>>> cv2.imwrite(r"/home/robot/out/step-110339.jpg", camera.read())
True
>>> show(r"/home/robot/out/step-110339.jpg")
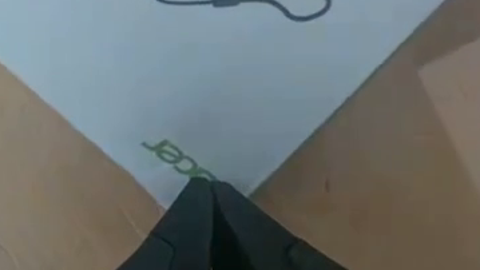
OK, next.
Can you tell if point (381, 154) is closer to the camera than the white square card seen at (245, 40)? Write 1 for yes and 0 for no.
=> 0
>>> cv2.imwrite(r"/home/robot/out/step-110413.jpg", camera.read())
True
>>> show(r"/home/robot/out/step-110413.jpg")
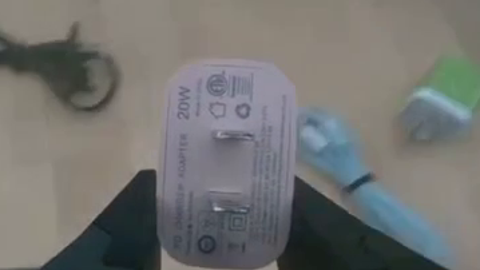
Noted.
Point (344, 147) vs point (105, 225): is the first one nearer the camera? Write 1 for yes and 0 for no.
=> 0
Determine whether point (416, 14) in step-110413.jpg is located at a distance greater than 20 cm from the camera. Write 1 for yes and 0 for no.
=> 1
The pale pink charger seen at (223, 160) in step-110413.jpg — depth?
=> Approx. 9.0 cm.
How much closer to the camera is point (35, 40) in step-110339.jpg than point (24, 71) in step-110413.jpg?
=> 17.8 cm.
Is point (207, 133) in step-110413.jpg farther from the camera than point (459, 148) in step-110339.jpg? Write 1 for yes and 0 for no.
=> 0
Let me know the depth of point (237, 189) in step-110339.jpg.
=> Approx. 9.8 cm.
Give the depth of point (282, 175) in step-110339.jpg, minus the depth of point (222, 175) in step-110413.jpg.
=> 2.2 cm.
